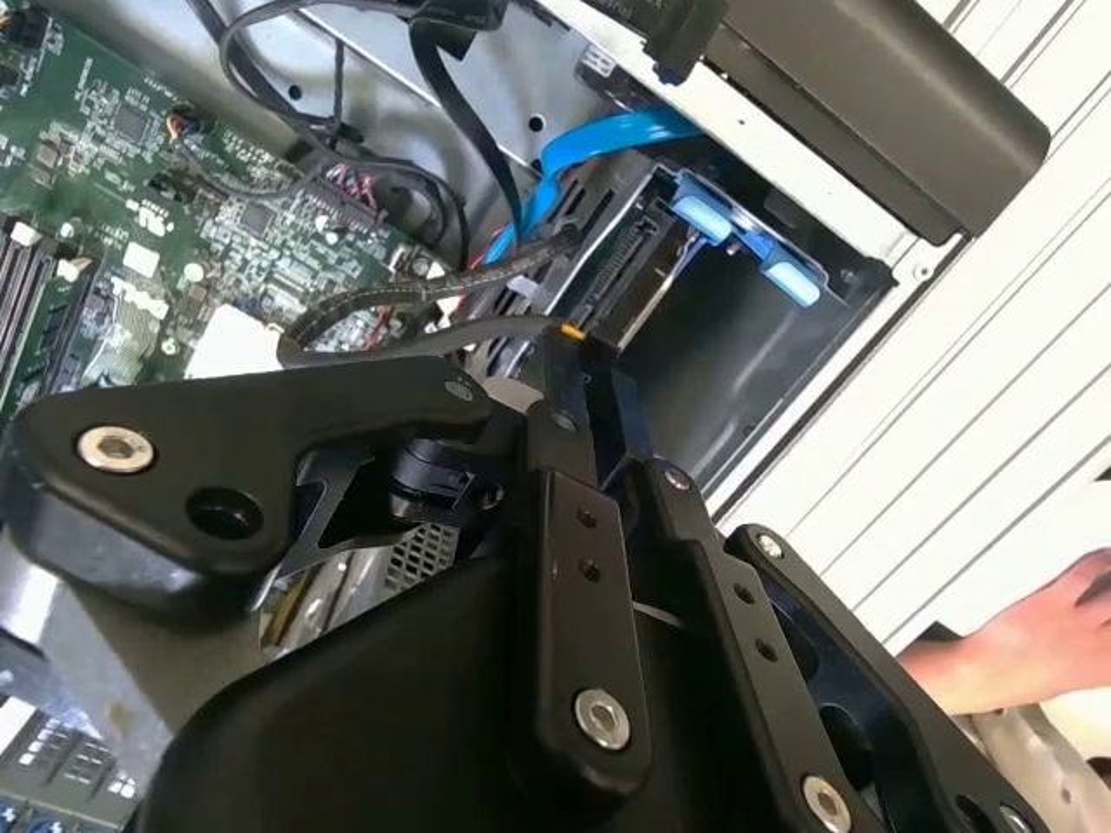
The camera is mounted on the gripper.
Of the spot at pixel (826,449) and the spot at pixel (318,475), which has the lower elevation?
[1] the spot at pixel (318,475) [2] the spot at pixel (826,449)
[2] the spot at pixel (826,449)
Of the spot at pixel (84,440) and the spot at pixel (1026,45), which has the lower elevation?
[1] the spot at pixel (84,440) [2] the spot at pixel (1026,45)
[2] the spot at pixel (1026,45)
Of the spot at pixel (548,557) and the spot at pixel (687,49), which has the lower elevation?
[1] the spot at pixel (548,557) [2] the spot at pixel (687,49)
[2] the spot at pixel (687,49)
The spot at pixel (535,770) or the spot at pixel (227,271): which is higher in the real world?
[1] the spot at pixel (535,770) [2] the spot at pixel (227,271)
[1] the spot at pixel (535,770)
